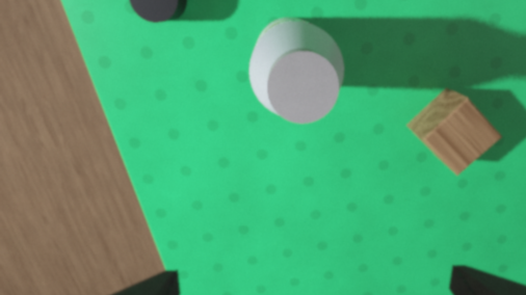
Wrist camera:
range to the bottle from gripper tips:
9.1 cm
range to the cube at pixel 454,130 from gripper tips:
22.3 cm
range to the spot at 188,231 from gripper tips:
27.1 cm
range to the spot at 143,178 from gripper tips:
26.7 cm
